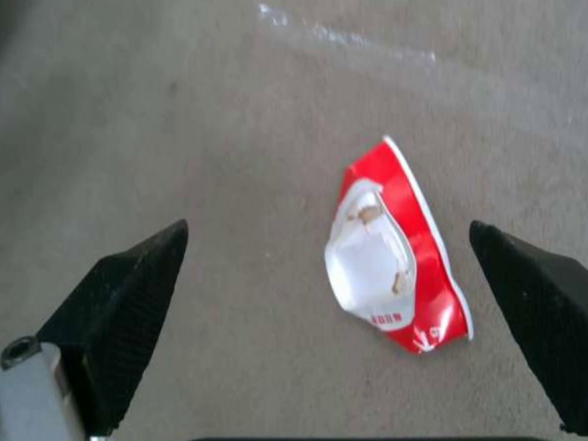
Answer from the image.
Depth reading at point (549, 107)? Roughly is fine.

~40 cm

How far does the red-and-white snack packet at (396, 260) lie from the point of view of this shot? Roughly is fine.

~32 cm

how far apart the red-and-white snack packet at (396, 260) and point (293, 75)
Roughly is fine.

~25 cm

